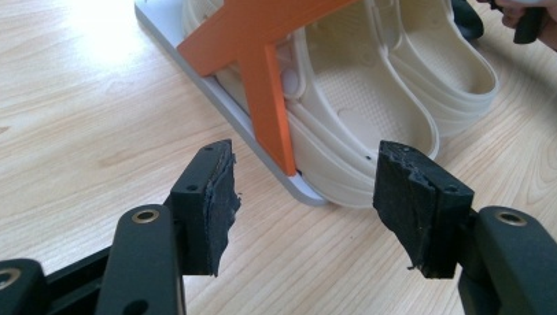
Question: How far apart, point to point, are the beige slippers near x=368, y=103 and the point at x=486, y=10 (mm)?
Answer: 424 mm

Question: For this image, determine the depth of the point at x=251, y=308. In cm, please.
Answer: 17.2 cm

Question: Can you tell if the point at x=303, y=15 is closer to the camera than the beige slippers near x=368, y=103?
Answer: yes

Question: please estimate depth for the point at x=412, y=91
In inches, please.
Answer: 9.4 in

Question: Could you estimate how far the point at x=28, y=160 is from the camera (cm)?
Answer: 18.3 cm

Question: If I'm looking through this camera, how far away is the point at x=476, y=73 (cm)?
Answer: 26.0 cm

